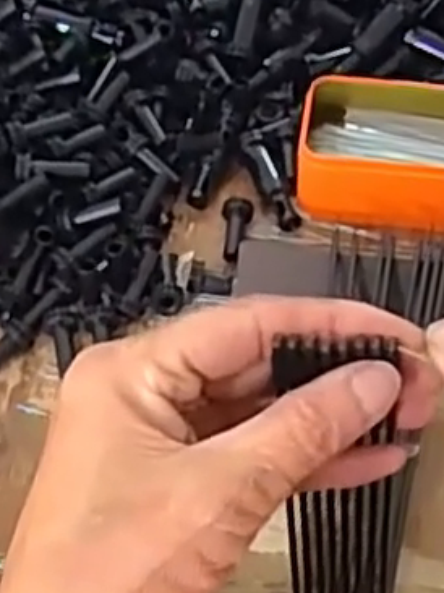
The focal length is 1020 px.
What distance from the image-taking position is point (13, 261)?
548 millimetres

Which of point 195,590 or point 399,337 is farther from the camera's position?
point 399,337

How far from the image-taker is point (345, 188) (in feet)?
1.912

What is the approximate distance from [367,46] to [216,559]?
0.448 metres

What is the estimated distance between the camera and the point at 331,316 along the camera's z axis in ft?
0.896

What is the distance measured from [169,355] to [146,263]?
0.287m

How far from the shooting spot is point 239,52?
2.092 ft

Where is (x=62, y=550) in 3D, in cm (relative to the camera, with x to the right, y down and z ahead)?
(-3.8, 6.1, 24.6)

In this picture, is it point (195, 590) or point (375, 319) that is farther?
point (375, 319)

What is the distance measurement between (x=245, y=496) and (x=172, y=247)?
1.119 ft

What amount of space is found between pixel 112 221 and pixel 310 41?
0.616ft

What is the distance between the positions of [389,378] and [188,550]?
0.234 ft

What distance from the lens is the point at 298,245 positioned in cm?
55.1

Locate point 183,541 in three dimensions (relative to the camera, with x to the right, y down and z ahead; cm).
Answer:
(-0.9, 5.9, 24.3)

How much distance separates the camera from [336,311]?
10.73 inches

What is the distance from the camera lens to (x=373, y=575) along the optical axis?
447 millimetres

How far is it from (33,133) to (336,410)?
351 mm

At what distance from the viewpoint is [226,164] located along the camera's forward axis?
0.613 metres

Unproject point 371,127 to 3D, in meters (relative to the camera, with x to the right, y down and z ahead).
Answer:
(0.091, -0.103, 0.617)

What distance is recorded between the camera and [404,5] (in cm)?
61.7
